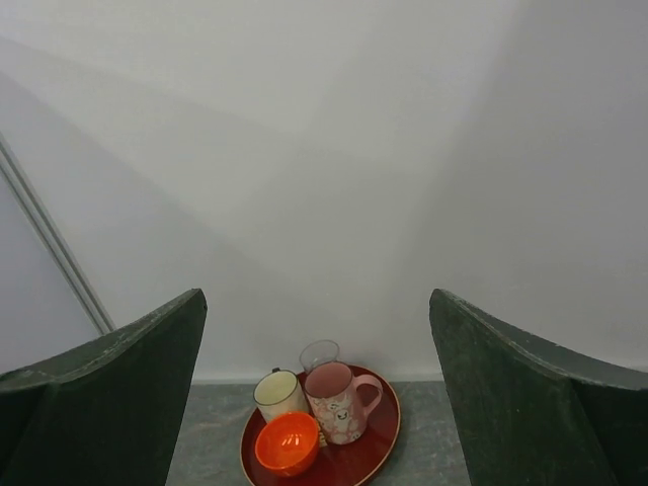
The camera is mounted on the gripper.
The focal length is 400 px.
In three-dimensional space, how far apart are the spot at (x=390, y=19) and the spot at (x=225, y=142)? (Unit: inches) About 13 inches, straight-line.
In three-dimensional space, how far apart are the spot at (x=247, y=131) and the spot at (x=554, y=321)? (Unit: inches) About 25 inches, straight-line.
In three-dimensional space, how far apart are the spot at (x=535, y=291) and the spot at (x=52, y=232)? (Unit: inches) About 40 inches, straight-line.
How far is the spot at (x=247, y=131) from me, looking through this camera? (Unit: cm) 68 centimetres.
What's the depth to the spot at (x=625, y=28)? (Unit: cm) I'd say 49 centimetres.
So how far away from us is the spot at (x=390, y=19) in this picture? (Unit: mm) About 551 millimetres from the camera.
